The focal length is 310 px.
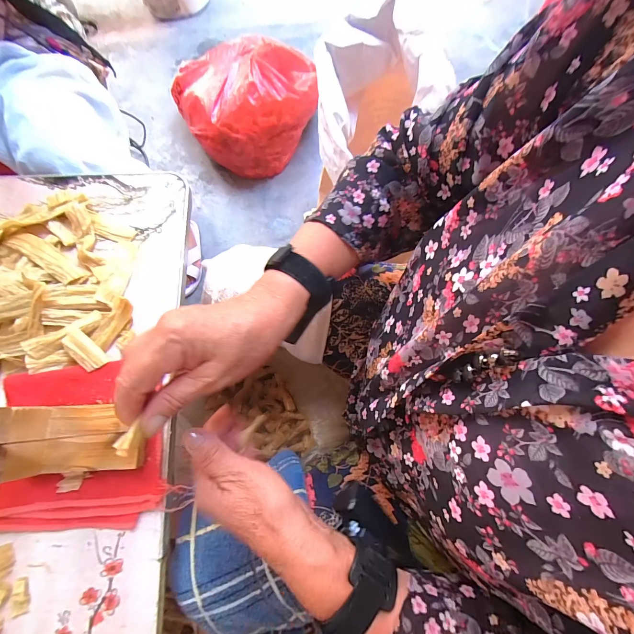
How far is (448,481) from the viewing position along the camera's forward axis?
7.80 inches

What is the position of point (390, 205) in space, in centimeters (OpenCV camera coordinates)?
(6.7, -10.2, 28.4)

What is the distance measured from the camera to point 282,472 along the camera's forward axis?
0.391m

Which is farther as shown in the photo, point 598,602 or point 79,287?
point 79,287

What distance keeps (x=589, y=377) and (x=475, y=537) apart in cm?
11.3

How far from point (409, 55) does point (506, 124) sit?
465mm

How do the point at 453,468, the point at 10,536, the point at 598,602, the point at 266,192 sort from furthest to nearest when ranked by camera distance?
the point at 266,192, the point at 10,536, the point at 453,468, the point at 598,602

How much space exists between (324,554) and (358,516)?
5.9 centimetres

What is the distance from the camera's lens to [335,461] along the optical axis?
423 millimetres

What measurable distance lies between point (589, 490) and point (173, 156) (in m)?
1.238

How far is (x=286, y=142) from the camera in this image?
941 millimetres

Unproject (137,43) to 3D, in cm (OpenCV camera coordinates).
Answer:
(-66.5, -101.5, 115.4)

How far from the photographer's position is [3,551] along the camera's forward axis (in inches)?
11.43

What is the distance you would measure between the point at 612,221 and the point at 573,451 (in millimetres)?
104

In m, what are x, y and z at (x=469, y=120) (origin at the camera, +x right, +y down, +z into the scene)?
(0.106, -0.137, 0.217)

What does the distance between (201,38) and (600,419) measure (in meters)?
1.598

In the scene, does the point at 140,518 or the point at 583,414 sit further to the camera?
the point at 140,518

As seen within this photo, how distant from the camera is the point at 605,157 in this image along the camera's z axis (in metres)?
0.146

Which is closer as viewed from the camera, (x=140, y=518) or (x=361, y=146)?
(x=140, y=518)

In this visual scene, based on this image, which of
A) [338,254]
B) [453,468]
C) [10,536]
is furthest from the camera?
[10,536]

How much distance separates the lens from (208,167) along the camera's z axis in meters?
1.028

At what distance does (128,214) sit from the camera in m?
0.385

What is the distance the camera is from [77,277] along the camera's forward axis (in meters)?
0.351
